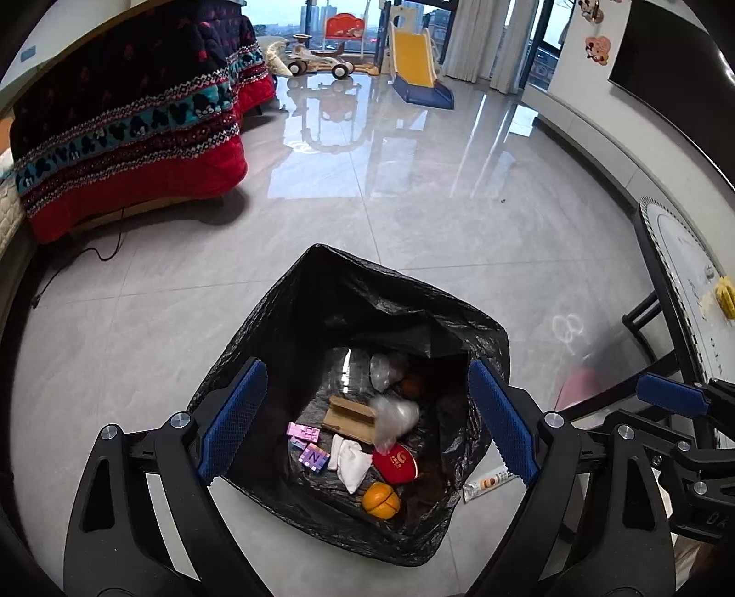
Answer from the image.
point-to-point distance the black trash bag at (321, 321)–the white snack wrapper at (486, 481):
428 mm
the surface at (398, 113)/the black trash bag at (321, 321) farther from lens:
the surface at (398, 113)
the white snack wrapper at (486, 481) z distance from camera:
411 mm
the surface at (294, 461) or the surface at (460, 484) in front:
the surface at (460, 484)
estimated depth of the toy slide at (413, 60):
1680 mm
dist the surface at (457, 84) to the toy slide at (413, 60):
896 mm
